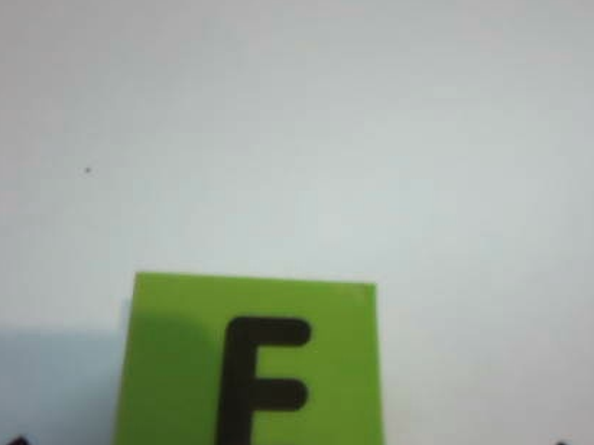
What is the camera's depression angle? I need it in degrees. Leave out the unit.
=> 62
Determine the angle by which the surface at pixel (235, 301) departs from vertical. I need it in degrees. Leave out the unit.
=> 89
